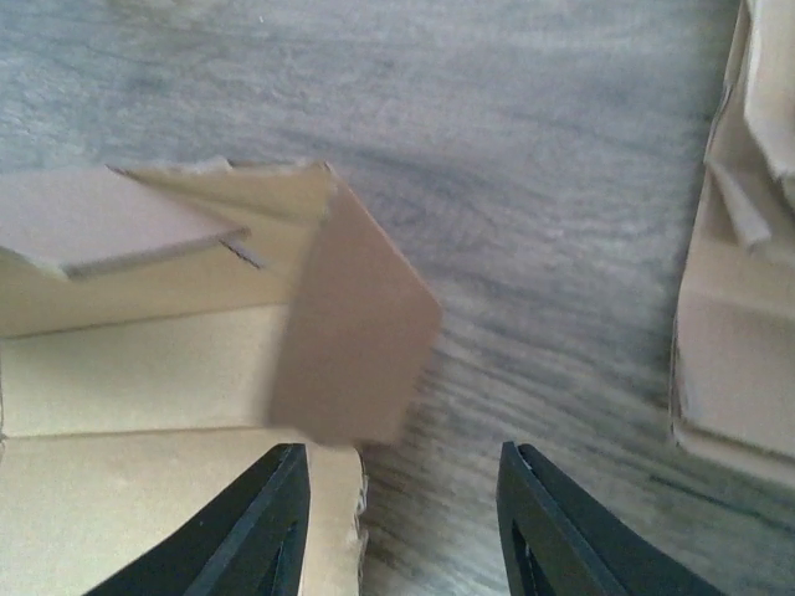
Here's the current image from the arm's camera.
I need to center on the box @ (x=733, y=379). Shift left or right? right
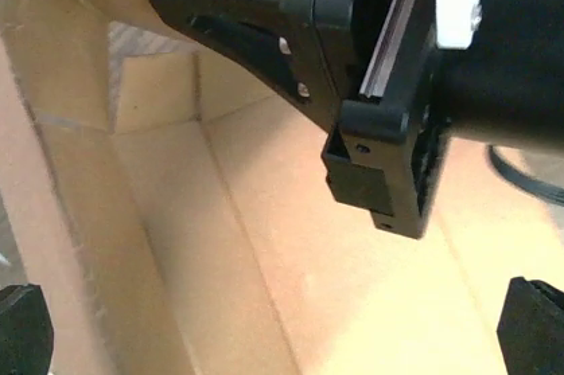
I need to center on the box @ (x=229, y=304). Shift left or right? left
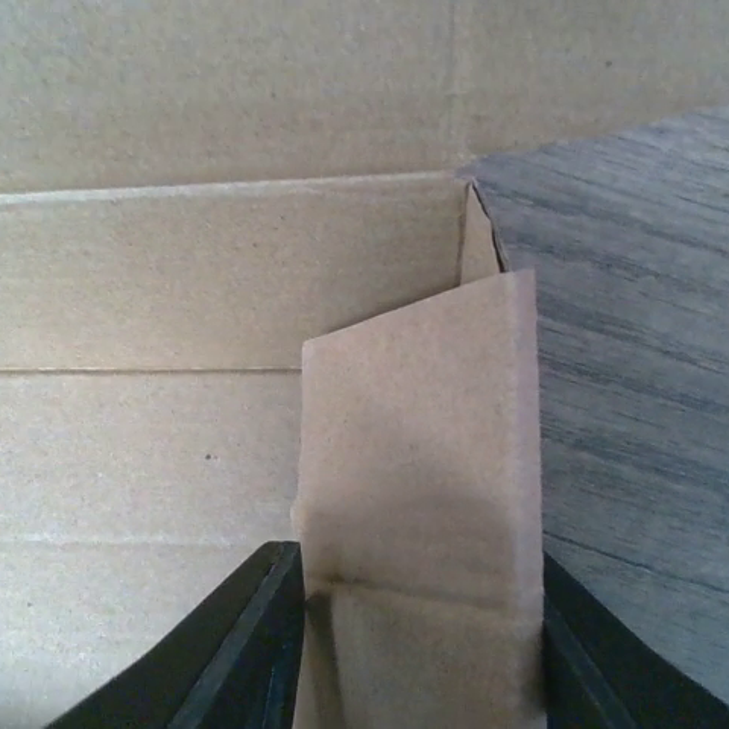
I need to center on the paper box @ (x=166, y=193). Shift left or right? left
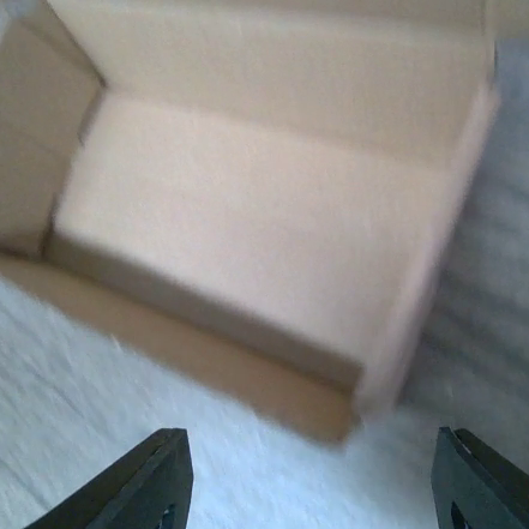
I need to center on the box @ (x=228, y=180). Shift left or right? left
